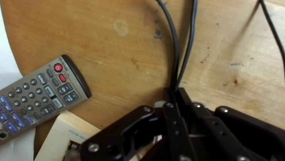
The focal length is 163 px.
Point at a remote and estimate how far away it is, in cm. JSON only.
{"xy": [40, 96], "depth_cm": 16.7}
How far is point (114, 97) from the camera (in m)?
0.18
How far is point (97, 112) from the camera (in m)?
0.18
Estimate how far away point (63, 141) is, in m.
0.17
